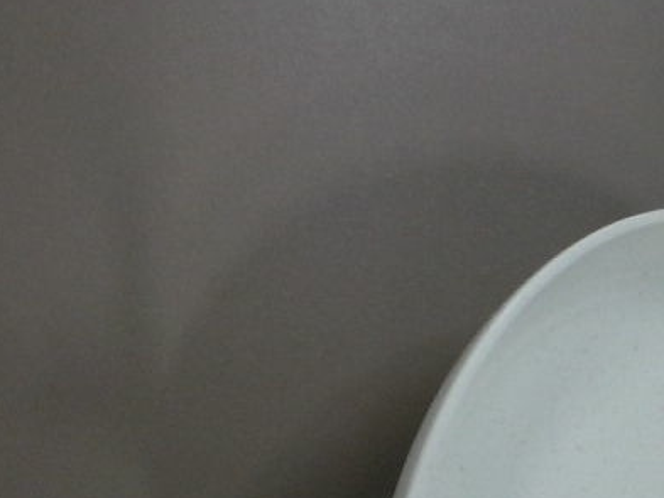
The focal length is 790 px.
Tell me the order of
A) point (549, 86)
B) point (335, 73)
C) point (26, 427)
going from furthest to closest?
1. point (549, 86)
2. point (335, 73)
3. point (26, 427)

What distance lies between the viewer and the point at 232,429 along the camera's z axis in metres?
0.198

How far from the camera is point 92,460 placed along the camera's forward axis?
0.615 feet

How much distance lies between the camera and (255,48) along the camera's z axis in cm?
21.6

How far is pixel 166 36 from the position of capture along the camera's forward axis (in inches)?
8.21

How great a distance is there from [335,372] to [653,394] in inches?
3.25

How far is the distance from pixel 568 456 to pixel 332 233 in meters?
0.083

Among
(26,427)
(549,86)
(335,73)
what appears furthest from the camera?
(549,86)

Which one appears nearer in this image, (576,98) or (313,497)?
(313,497)

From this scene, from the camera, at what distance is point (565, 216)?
0.790 ft

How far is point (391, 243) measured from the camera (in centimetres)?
22.1

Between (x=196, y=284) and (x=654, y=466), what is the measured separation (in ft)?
0.417

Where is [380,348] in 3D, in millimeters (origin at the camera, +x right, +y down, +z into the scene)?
(13, 27, 215)

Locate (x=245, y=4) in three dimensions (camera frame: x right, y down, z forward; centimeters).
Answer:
(-2.4, -6.8, 21.7)

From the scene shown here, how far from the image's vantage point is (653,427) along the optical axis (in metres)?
0.205

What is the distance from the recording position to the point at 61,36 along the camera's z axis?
0.655 ft

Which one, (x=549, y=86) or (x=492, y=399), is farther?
(x=549, y=86)

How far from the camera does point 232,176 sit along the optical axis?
8.22 inches

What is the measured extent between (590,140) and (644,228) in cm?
6.5

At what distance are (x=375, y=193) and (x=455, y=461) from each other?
0.257ft

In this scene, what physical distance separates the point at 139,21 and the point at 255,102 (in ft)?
0.121

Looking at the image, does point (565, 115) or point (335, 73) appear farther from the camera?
point (565, 115)

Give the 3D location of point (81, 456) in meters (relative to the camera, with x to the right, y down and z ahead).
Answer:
(-0.060, 0.050, 0.187)
